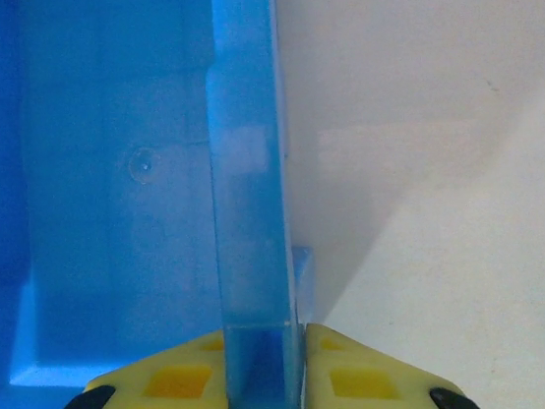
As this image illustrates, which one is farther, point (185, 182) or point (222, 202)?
point (185, 182)

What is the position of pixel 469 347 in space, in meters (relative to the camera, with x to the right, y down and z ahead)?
(0.081, 0.059, 0.158)

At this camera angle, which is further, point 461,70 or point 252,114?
point 461,70

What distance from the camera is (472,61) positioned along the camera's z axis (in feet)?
0.524

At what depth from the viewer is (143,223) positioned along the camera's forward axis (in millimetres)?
170

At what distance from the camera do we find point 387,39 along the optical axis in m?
0.165

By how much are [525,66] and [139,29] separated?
164 mm

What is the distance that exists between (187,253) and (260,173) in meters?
0.113

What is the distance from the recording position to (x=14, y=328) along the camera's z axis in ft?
0.558

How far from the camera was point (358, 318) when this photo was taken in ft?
0.543

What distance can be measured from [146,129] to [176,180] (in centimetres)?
2.7

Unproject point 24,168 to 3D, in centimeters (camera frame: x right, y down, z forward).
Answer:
(-11.5, -1.7, 17.6)

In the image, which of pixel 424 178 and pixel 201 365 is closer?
pixel 201 365

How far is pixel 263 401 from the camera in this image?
0.061m

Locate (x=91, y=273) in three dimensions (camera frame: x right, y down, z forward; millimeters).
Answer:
(-82, 31, 173)

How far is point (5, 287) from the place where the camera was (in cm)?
16.8

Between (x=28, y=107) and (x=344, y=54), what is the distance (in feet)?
0.479

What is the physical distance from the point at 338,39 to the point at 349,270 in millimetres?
100

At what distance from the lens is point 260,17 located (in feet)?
0.205

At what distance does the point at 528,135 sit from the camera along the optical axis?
156mm
